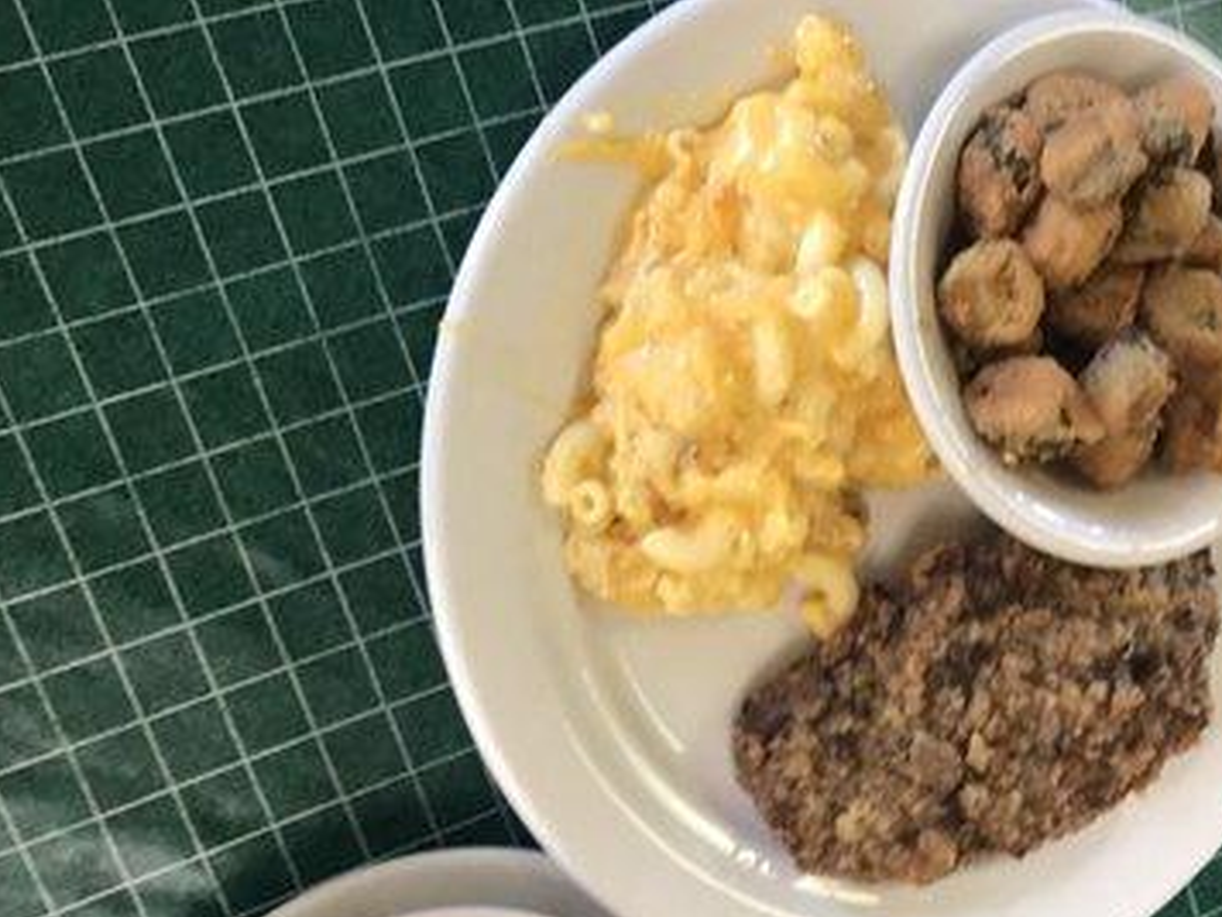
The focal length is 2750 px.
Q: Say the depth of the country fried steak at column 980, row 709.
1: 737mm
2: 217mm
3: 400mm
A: 1
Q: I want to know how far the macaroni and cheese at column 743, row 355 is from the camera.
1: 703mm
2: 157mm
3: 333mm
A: 1
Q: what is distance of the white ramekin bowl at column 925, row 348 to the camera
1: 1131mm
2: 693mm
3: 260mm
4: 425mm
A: 2
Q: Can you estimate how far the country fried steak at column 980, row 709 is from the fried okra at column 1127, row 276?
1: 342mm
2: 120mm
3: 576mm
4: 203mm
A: 2
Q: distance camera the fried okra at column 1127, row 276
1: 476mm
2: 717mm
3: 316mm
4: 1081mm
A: 2
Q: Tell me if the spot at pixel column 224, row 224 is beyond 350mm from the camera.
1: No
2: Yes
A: 2
